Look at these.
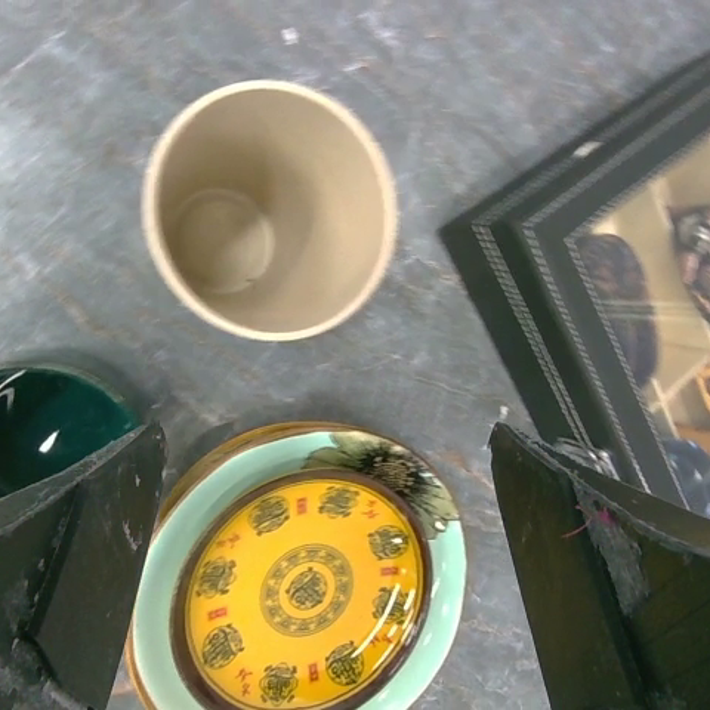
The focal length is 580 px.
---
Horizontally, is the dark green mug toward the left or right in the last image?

left

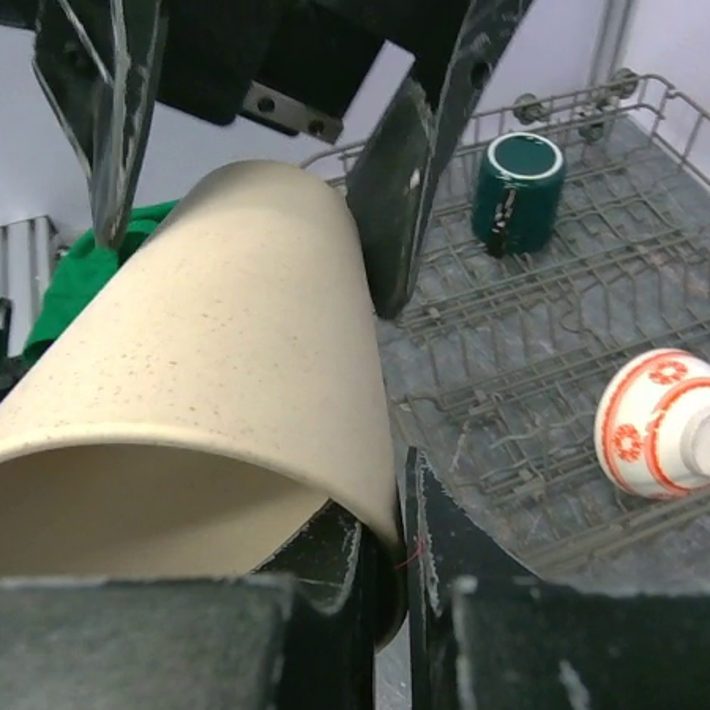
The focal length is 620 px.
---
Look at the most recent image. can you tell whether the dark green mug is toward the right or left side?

right

